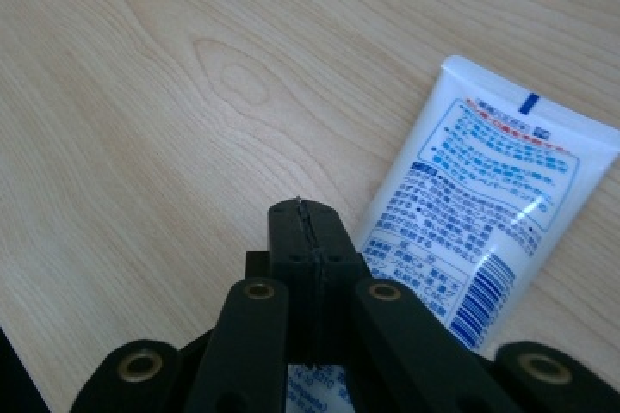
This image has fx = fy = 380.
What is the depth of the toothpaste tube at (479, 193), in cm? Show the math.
Physical span ≈ 5.6 cm
Opposite edges: (406, 142), (554, 246)
Span in pixels = √((554 - 406)² + (246 - 142)²) = 181 px
Distance from the camera = focal length · physical span / span in pixels = 380 · 5.6 / 181 = 11.8 cm
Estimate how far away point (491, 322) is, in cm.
11.1
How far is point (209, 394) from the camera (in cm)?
4.8
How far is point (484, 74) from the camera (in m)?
0.135
